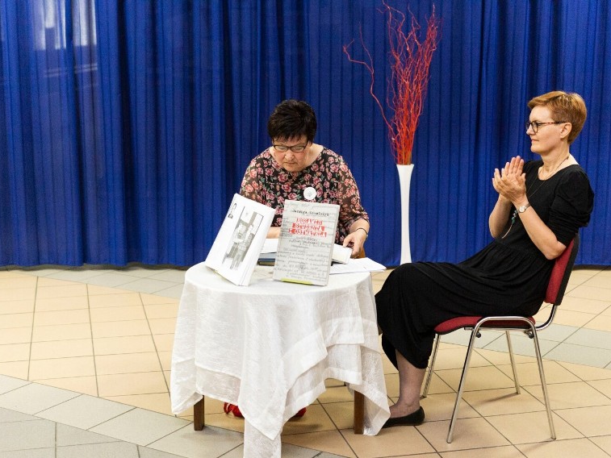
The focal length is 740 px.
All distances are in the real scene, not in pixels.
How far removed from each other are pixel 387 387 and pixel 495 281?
788 mm

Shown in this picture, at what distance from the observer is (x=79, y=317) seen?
4249mm

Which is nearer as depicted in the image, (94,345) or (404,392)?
(404,392)

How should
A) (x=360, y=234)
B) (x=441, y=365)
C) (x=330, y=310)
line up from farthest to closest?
(x=441, y=365) → (x=360, y=234) → (x=330, y=310)

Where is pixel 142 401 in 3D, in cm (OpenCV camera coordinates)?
(-68, 71, 309)

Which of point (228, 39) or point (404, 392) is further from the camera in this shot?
point (228, 39)

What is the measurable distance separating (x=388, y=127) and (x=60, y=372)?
9.46 feet

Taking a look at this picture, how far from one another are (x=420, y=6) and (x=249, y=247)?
3.26 m

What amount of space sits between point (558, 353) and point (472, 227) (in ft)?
6.07

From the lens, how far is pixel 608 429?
9.17 ft

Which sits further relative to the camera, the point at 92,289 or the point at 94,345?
the point at 92,289

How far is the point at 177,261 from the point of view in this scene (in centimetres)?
539

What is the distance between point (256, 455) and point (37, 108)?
366 cm

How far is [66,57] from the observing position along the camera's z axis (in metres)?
5.17

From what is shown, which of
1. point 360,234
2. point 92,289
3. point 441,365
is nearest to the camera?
point 360,234

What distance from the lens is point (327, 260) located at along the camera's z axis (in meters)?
2.49

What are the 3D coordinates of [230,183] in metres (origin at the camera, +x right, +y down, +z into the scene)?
(-0.54, -0.33, 5.38)

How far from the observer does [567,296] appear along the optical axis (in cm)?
474

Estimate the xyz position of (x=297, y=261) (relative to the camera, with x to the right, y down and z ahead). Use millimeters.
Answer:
(-27, 110, 2516)

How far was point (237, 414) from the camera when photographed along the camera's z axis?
2932 mm

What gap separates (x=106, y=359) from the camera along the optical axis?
358 centimetres

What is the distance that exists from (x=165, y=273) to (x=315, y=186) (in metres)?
2.56

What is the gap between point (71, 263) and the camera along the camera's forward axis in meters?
5.39
